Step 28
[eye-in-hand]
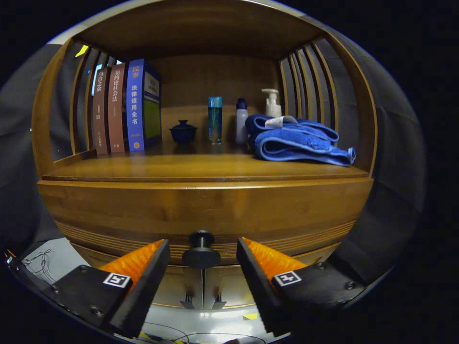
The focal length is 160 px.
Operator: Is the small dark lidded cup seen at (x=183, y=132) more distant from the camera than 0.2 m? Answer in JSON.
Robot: {"estimate": true}
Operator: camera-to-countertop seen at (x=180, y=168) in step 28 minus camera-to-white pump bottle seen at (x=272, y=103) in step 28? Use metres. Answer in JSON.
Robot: {"estimate_m": -0.219}
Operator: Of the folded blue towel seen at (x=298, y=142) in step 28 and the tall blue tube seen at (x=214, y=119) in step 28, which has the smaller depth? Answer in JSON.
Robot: {"estimate": "folded blue towel"}
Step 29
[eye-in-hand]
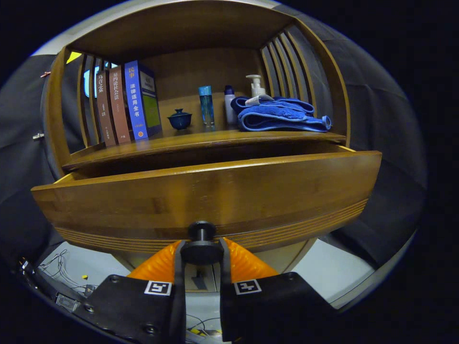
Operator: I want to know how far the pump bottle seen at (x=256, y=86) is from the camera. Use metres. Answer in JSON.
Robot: {"estimate_m": 0.412}
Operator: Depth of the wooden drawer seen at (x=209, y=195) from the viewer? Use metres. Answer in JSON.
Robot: {"estimate_m": 0.127}
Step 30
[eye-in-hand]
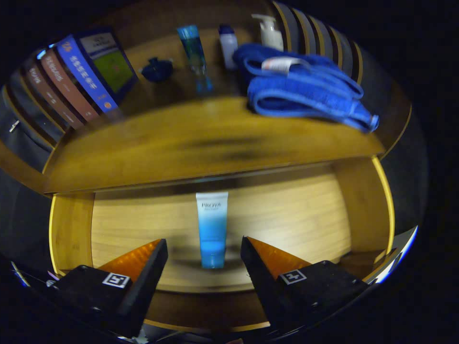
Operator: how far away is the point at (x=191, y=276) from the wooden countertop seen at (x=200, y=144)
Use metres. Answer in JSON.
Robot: {"estimate_m": 0.196}
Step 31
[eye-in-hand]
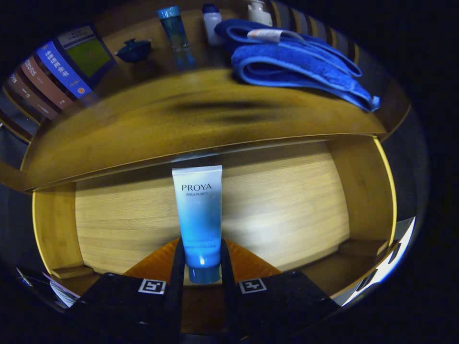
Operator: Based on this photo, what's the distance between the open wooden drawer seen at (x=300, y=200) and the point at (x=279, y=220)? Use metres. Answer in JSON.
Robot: {"estimate_m": 0.044}
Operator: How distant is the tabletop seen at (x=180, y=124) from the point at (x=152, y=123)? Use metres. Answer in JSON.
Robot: {"estimate_m": 0.027}
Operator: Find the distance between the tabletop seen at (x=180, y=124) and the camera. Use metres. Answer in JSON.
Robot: {"estimate_m": 0.112}
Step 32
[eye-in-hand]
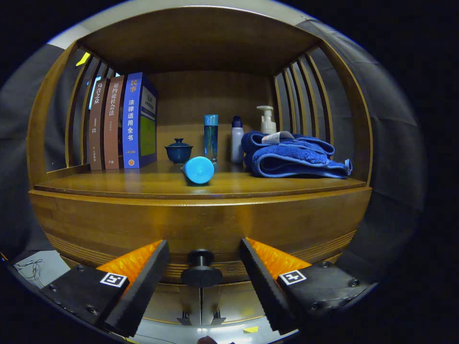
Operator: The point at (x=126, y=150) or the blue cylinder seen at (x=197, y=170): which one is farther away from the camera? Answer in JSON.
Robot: {"estimate": "point at (x=126, y=150)"}
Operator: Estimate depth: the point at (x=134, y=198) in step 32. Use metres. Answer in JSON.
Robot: {"estimate_m": 0.127}
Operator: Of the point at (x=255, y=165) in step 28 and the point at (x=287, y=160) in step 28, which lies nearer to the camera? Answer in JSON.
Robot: {"estimate": "point at (x=255, y=165) in step 28"}
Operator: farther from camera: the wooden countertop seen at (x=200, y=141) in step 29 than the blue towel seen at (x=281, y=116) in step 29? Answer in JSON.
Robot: {"estimate": false}
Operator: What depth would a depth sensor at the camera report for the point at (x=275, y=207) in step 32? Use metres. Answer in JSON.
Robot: {"estimate_m": 0.140}
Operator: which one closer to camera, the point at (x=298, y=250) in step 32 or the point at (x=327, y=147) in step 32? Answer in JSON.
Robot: {"estimate": "point at (x=298, y=250) in step 32"}
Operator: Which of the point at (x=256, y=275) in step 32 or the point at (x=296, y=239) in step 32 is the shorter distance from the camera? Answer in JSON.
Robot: {"estimate": "point at (x=256, y=275) in step 32"}
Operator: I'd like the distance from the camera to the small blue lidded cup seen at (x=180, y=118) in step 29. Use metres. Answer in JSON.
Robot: {"estimate_m": 0.397}
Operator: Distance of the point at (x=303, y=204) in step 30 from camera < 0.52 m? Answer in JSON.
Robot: {"estimate": true}
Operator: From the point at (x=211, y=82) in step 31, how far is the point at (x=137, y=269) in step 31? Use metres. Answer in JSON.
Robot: {"estimate_m": 0.194}
